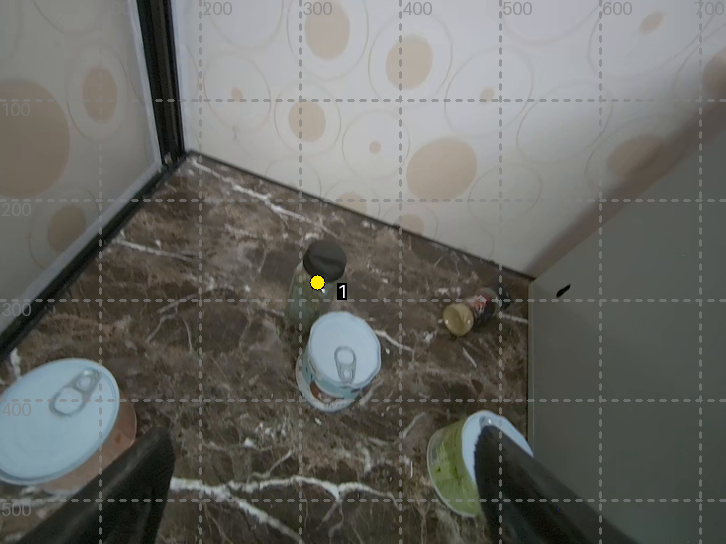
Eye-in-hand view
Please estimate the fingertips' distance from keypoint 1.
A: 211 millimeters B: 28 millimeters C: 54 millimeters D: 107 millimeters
A
